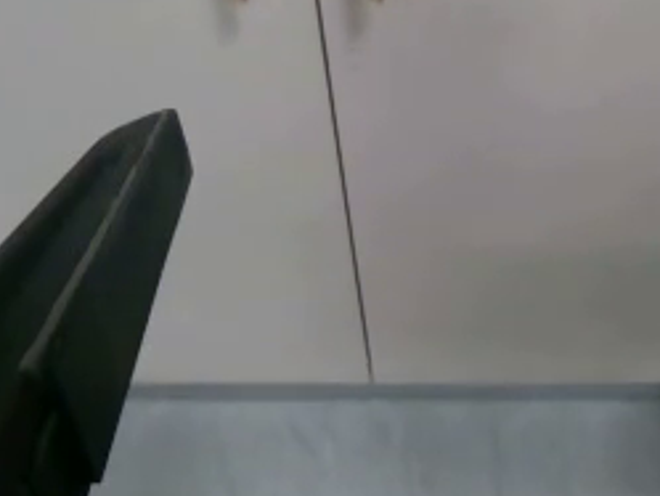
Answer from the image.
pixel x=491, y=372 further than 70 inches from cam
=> no
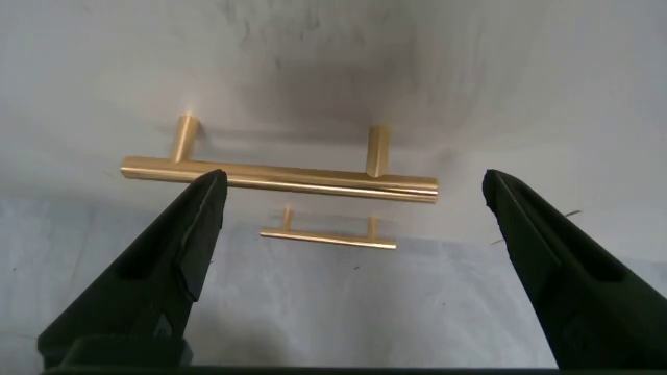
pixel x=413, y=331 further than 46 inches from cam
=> no
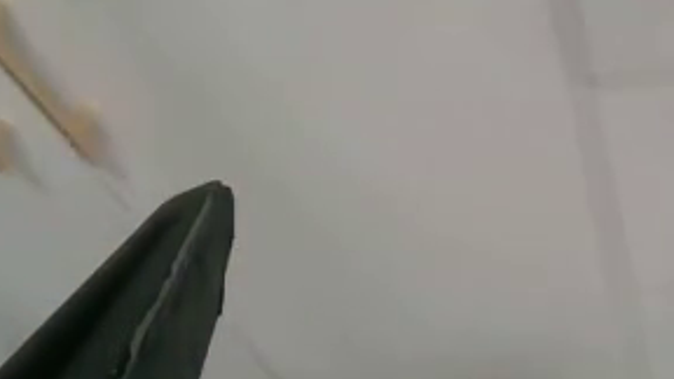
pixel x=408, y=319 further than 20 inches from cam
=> yes
